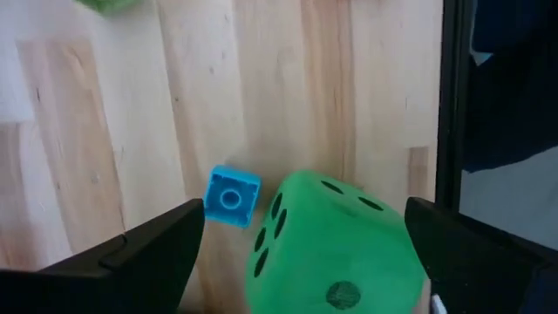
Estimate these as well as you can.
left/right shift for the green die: 1.5 centimetres to the right
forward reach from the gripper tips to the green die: 1.3 centimetres
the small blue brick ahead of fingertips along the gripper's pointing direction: 6.7 centimetres
